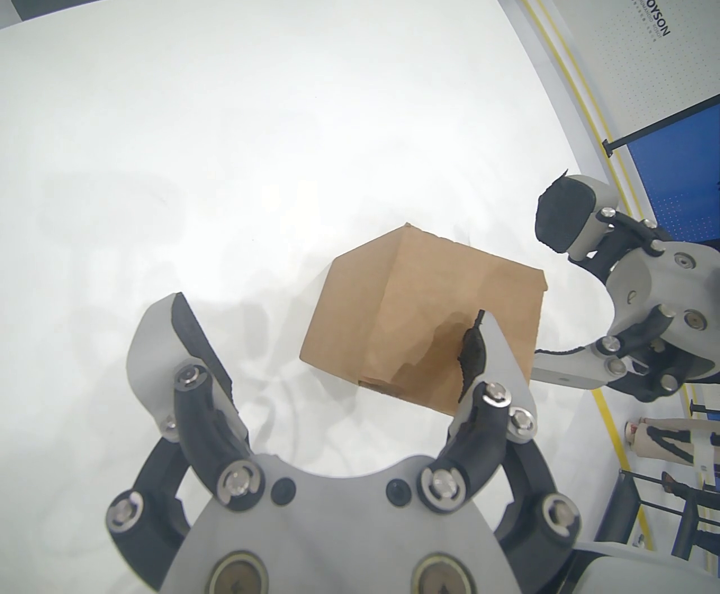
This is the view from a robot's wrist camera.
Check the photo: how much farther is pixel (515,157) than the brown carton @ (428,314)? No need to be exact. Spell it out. twenty-one centimetres
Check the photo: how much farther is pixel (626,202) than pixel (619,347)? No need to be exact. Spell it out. two hundred centimetres
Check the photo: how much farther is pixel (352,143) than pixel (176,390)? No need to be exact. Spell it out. fifteen centimetres
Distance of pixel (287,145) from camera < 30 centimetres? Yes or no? yes
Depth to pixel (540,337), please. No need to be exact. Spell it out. thirty-three centimetres
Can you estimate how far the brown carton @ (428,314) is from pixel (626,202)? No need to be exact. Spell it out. three hundred twenty-two centimetres
